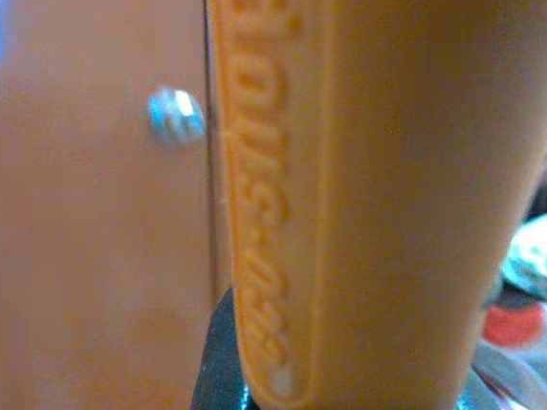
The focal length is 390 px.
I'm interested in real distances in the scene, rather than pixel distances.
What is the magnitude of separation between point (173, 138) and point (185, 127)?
2.1 centimetres

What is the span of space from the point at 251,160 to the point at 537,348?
2.639ft

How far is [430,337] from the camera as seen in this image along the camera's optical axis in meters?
0.053

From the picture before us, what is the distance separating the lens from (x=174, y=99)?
493 millimetres

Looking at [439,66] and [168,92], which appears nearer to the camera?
[439,66]

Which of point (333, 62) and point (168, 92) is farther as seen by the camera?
point (168, 92)

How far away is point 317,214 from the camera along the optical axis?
1.91 inches

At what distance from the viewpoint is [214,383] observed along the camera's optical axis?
67 millimetres

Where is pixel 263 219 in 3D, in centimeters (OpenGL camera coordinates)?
(-0.1, -0.2, -5.4)

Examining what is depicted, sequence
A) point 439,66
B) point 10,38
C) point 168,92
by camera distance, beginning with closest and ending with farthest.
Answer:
point 439,66 → point 10,38 → point 168,92

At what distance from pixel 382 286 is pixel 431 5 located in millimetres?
32

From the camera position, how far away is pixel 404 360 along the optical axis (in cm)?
5.4

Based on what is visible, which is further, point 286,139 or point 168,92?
point 168,92

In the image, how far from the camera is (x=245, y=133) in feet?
0.168

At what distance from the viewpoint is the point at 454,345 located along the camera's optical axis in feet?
0.179

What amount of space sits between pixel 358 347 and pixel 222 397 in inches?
1.01

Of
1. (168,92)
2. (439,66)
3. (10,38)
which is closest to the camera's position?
(439,66)

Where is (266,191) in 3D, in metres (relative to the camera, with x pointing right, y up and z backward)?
(-0.001, 0.002, -0.052)

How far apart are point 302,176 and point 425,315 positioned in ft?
0.082

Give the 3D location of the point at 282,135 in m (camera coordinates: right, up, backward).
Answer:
(0.001, 0.008, -0.047)

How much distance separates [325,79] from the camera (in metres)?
0.042

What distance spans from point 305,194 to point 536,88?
0.027 meters

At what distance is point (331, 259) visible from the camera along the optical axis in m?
0.050
